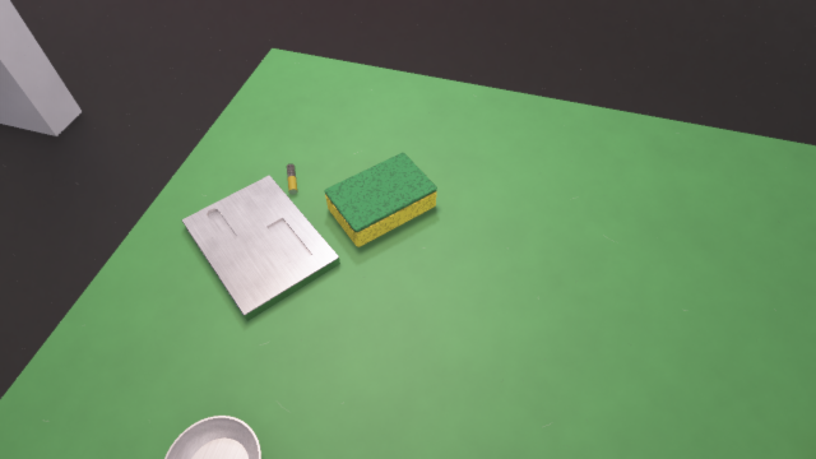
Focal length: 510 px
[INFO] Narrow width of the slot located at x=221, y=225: 1.4 centimeters
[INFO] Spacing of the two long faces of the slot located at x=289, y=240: 2.1 centimeters
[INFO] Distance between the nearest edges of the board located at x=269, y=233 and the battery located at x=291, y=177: 0.7 centimeters
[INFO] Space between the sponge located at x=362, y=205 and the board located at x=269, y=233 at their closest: 2.7 centimeters
